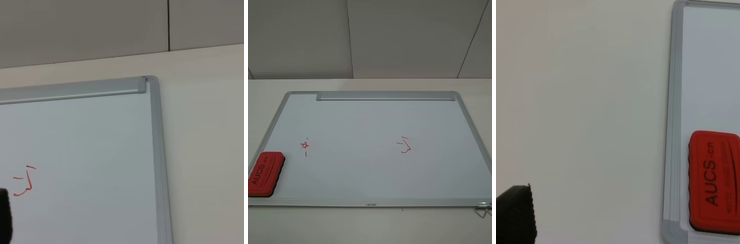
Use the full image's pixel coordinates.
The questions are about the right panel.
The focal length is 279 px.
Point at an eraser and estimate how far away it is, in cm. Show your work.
Pixel: (718, 183)
Endpoints: (718, 132), (719, 232)
Span in pixels = √((719 - 718)² + (232 - 132)²) = 100 px
True span ≈ 12.0 cm
Depth = focal length × true span / span in pixels = 279 × 12.0 / 100 = 33.5 cm
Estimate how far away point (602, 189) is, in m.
0.342
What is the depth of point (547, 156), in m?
0.370
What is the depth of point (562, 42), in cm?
51.2
